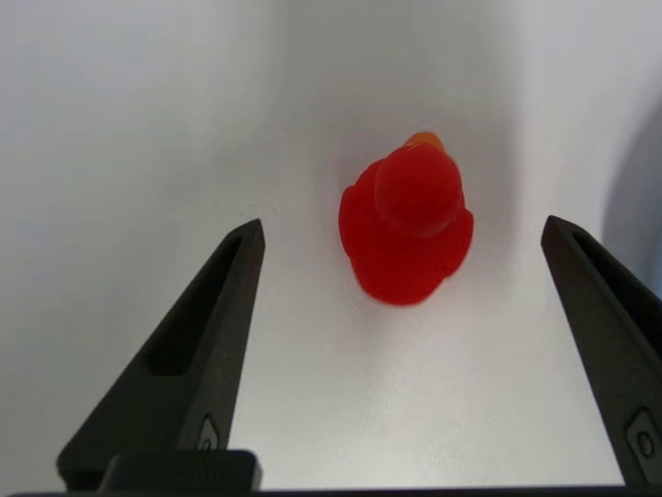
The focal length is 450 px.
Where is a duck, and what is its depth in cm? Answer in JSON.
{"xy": [407, 220], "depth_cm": 13.0}
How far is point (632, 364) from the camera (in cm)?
8.2
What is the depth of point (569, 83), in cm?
17.1
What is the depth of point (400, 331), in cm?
16.8
